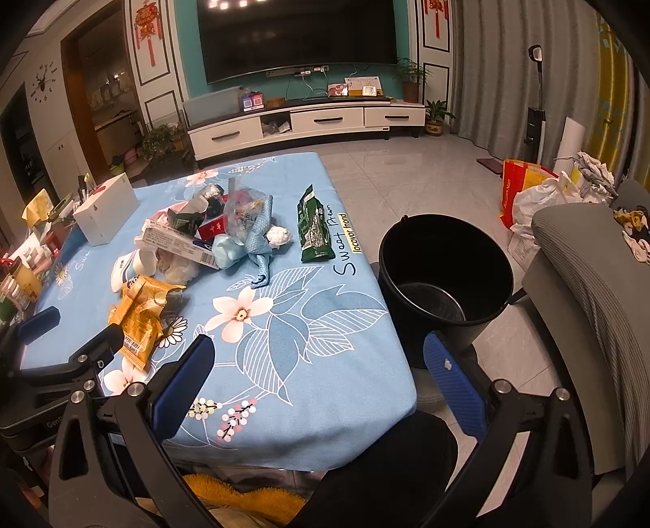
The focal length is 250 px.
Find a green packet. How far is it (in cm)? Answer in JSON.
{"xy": [315, 228], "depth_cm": 38.1}
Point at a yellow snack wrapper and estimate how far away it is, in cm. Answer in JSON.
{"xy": [140, 313], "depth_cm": 25.5}
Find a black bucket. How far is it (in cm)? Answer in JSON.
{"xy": [445, 272], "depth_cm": 44.0}
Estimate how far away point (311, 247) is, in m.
0.36
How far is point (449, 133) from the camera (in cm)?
222.0
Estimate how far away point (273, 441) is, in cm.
19.8
